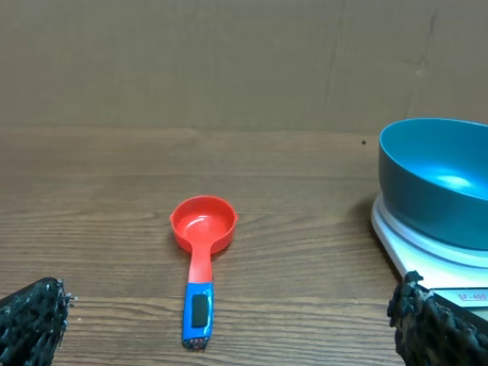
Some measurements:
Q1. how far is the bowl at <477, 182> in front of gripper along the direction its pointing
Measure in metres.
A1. 0.265 m forward.

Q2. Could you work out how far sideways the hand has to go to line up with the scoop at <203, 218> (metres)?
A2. 0.032 m left, approximately.

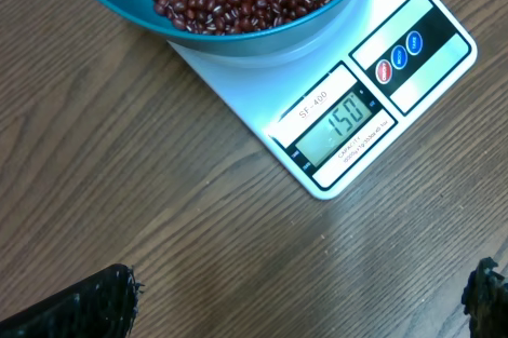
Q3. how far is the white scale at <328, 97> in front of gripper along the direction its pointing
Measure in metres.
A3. 0.152 m forward.

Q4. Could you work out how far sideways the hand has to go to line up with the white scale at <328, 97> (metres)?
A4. 0.014 m right, approximately.

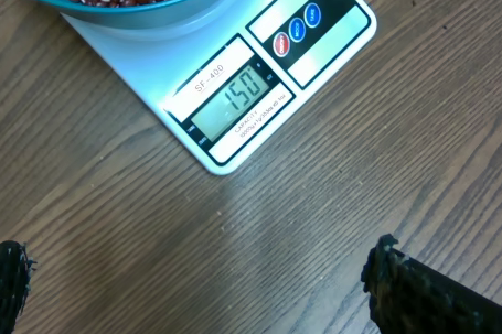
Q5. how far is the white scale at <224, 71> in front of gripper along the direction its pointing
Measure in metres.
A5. 0.152 m forward.

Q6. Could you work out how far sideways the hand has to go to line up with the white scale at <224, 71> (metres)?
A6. 0.014 m right, approximately.

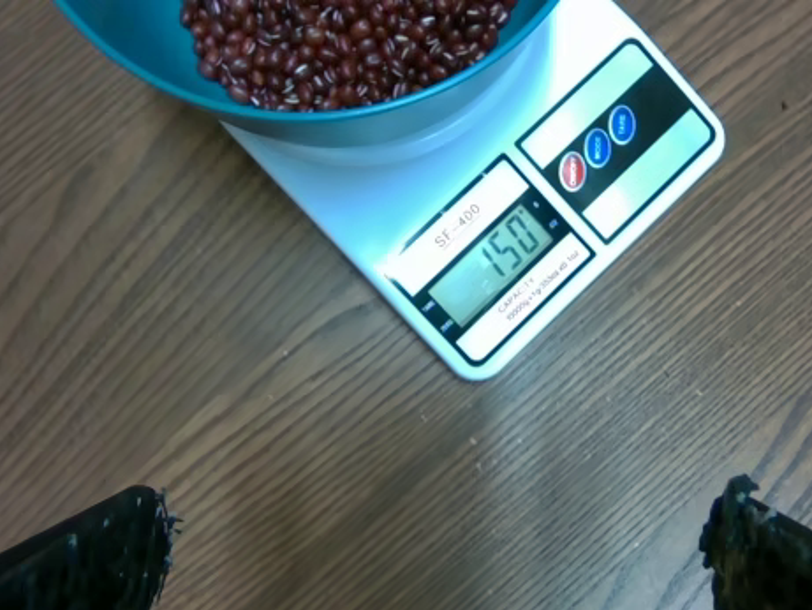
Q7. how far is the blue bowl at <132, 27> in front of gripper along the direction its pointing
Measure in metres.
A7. 0.131 m forward.

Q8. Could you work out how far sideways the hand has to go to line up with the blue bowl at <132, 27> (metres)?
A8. 0.099 m left, approximately.

